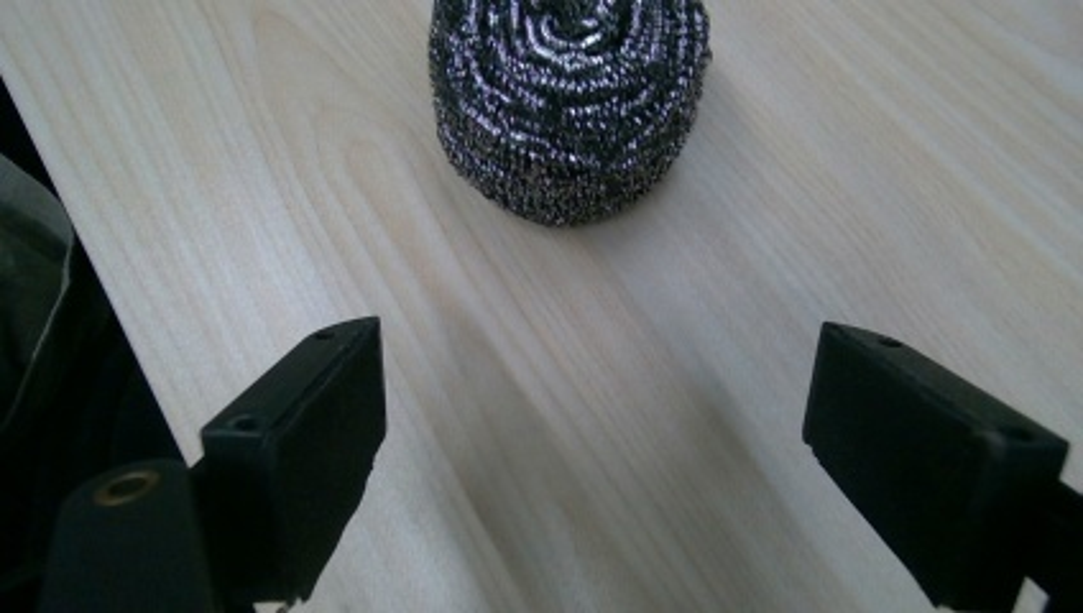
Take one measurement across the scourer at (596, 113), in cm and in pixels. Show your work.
Real size ≈ 5.3 cm
Edges: (435, 113), (693, 113)
Size in the image = 693 - 435 = 258 px
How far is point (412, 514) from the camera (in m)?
0.12
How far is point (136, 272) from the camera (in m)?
0.14
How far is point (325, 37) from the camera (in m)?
0.15
